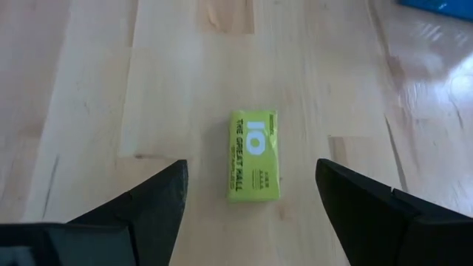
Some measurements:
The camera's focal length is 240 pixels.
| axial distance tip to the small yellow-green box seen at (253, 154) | 1.0 in. |
